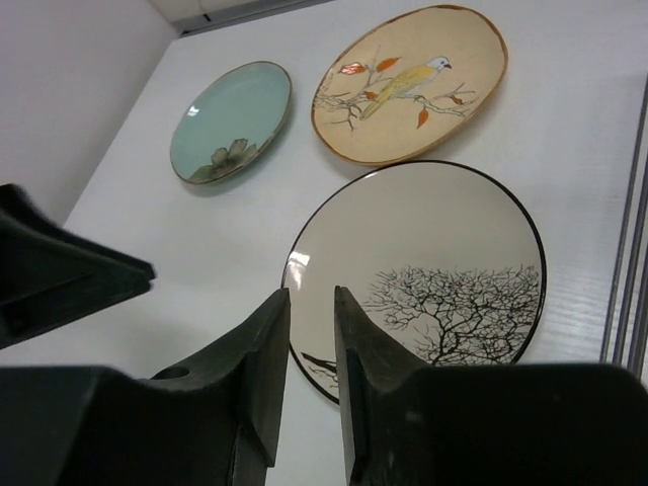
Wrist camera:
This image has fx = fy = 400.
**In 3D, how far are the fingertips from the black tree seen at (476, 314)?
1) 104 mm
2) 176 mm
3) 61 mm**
2) 176 mm

